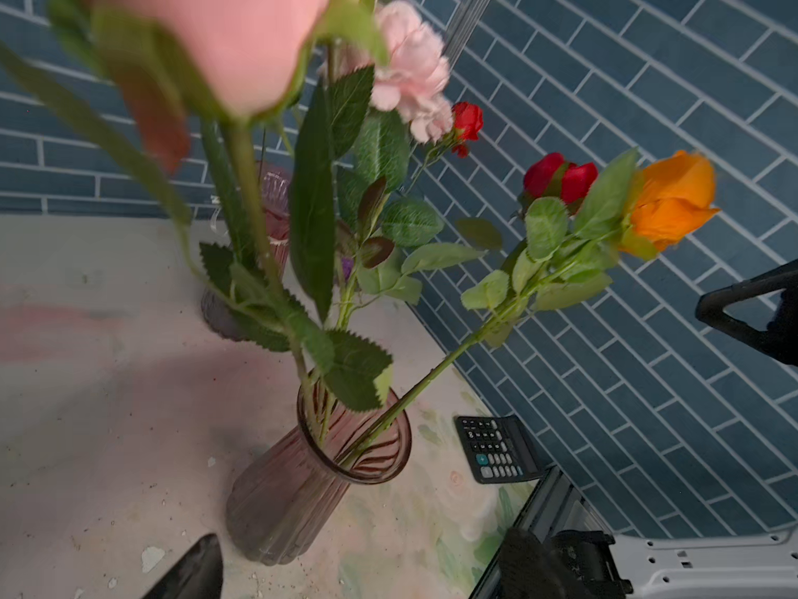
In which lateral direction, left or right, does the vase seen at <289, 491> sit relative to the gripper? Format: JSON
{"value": "left"}
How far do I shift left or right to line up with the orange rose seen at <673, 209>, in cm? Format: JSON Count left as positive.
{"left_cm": -20.6}
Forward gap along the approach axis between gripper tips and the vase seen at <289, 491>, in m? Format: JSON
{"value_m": 0.165}
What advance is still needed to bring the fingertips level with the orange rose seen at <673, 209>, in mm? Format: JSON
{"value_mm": 177}
